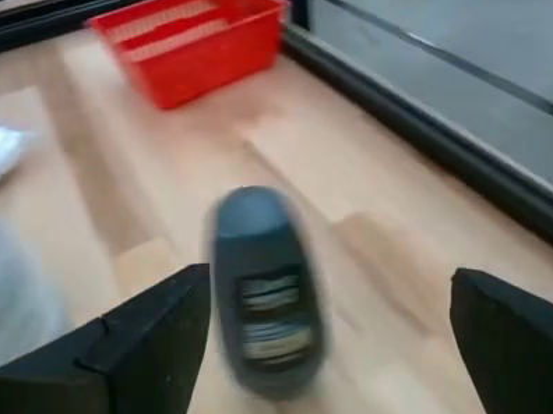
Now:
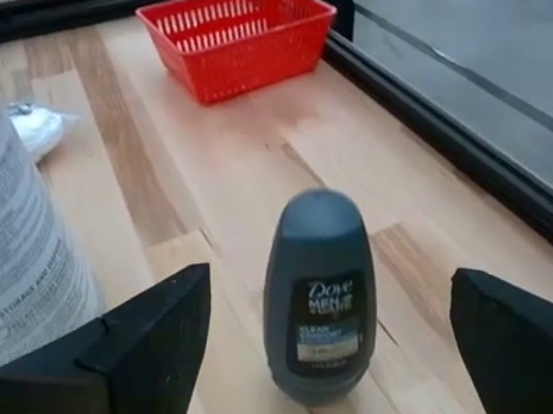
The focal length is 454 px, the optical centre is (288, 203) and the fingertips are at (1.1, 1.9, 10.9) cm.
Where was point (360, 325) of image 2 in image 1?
[308, 317]
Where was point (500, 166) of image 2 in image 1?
[460, 147]
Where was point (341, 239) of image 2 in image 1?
[274, 234]
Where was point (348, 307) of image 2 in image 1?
[294, 301]
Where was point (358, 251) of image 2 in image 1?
[291, 246]
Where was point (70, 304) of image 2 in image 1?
[25, 323]
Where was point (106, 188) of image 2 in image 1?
[68, 201]
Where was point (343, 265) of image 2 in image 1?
[279, 261]
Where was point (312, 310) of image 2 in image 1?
[254, 307]
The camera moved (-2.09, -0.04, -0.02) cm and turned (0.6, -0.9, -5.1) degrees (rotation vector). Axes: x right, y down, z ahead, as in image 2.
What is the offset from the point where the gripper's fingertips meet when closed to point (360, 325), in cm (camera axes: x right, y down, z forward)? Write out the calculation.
In image 1: (308, 317)
Lens distortion: small
With the camera's turn undone = (308, 317) rotated by (-0.6, 0.9, 5.1) degrees = (305, 324)
Shift in x = 305 - 360 = -55 px
Pixels from centre = 305 - 288 = 17 px
Depth = (focal length * move right - pixels from centre * move ahead) / shift = (454 * (-2.09) - 17 * (-0.02)) / (-55) = (-948.86 - (-0.34)) / (-55) = -948.52 / (-55) = 17.2 cm
Right of the camera = (x - centre x) * depth / focal length = (360 - 288) * 17.2 / 454 = 2.7 cm
Down from the camera = (y - centre y) * depth / focal length = (325 - 203) * 17.2 / 454 = 4.6 cm
Offset = (right, down, depth) - fingertips = (2.7, 4.6, 17.2) - (1.1, 1.9, 10.9) = (1.6, 2.7, 6.3) cm
Would closing now pinch that exact spot? no
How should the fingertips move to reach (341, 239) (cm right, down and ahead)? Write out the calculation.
In image 1: (274, 234)
Lens distortion: small
With the camera's turn undone = (274, 234) rotated by (-0.6, 0.9, 5.1) degrees = (278, 238)
Shift in x = 278 - 341 = -63 px
Pixels from centre = 278 - 288 = -10 px
Depth = (focal length * move right - pixels from centre * move ahead) / shift = (454 * (-2.09) - (-10) * (-0.02)) / (-63) = (-948.86 - 0.2) / (-63) = -949.06 / (-63) = 15.1 cm
Right of the camera = (x - centre x) * depth / focal length = (341 - 288) * 15.1 / 454 = 1.8 cm
Down from the camera = (y - centre y) * depth / focal length = (239 - 203) * 15.1 / 454 = 1.2 cm
Offset = (right, down, depth) - fingertips = (1.8, 1.2, 15.1) - (1.1, 1.9, 10.9) = (0.7, -0.7, 4.2) cm
Would closing now pinch that exact spot? no
